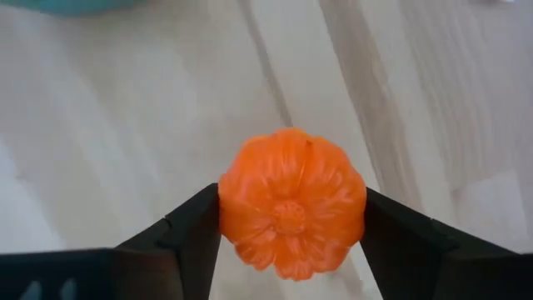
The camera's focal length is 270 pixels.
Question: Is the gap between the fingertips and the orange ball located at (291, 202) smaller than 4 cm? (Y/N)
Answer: Y

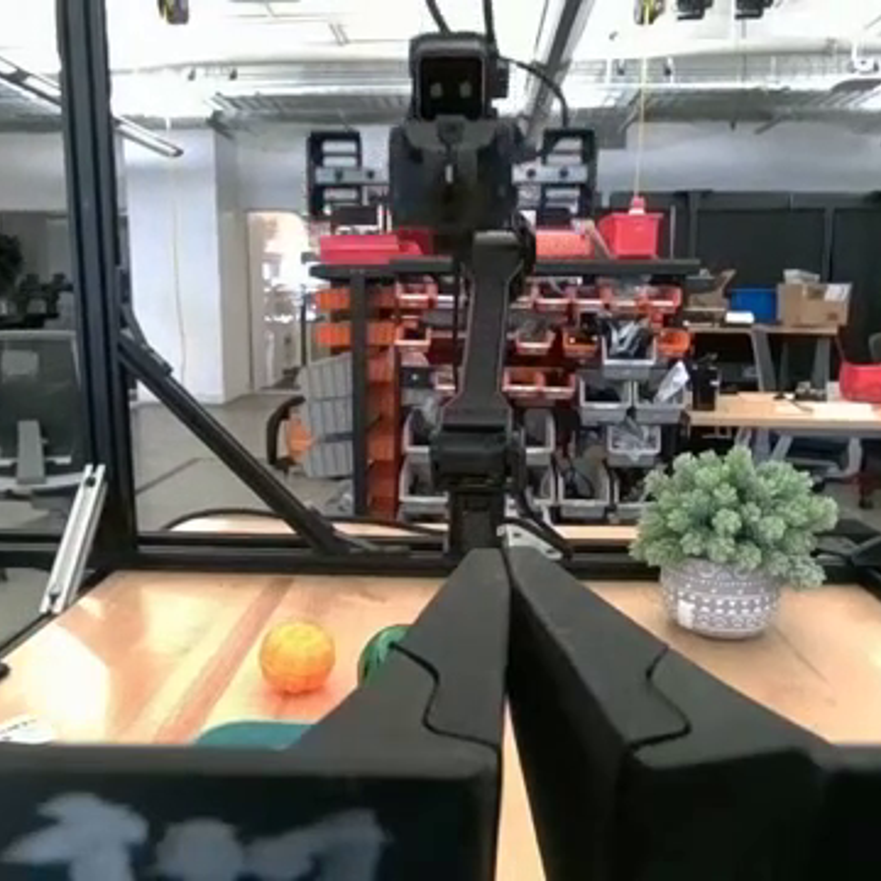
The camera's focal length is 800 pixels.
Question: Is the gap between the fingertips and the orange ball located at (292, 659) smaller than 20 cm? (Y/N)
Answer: N

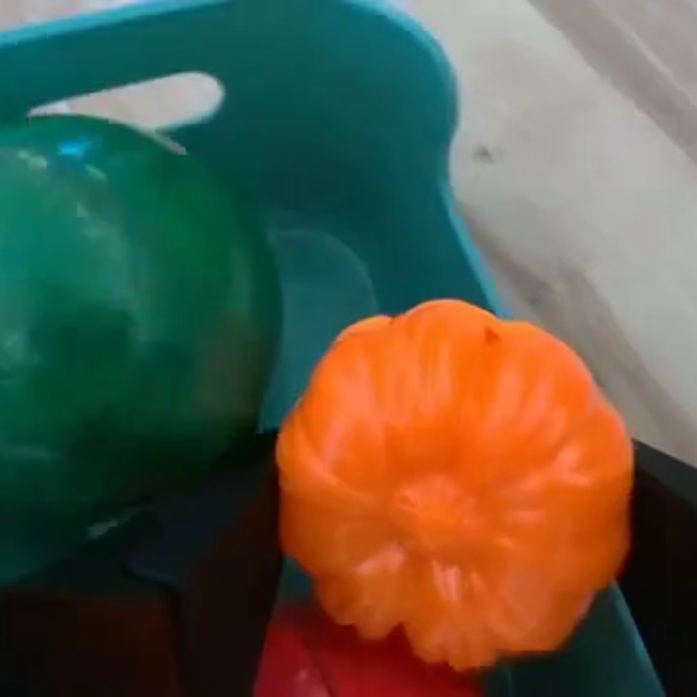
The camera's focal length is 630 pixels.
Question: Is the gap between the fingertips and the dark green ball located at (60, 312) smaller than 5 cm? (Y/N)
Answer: N

